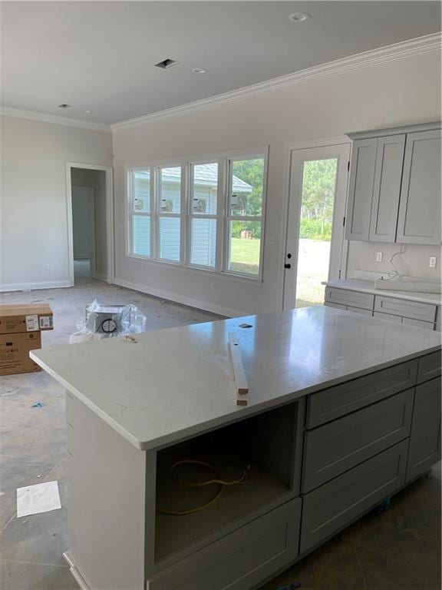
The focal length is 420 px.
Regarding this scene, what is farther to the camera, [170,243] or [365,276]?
[170,243]

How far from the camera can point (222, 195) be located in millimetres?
6254

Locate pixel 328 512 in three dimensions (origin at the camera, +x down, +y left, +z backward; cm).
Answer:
(93, -46, -178)

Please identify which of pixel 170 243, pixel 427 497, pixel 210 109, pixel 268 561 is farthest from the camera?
pixel 170 243

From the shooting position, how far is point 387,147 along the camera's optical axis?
12.7 feet

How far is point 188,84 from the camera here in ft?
17.8

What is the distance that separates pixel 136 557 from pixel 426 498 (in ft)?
5.82

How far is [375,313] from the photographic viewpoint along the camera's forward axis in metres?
3.77

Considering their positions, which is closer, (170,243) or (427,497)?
(427,497)

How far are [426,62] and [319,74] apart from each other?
1.19 meters

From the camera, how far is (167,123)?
7.09 meters

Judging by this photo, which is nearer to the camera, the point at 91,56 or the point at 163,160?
the point at 91,56

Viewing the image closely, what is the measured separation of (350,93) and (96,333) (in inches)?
143

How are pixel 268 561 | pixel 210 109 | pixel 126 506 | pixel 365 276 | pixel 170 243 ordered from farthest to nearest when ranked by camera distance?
pixel 170 243
pixel 210 109
pixel 365 276
pixel 268 561
pixel 126 506

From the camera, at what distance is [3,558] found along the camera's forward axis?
1840mm

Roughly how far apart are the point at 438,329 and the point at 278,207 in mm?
2696

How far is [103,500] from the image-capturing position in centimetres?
147

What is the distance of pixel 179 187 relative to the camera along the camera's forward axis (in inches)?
282

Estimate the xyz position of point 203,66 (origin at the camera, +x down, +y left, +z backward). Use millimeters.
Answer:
(-2587, 196, -4715)

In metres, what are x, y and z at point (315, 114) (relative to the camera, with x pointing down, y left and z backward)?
(-2.10, -1.10, -4.84)

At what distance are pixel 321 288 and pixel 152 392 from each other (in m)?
3.88

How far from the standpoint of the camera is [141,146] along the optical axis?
7.79 meters

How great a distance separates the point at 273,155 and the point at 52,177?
4.63 m
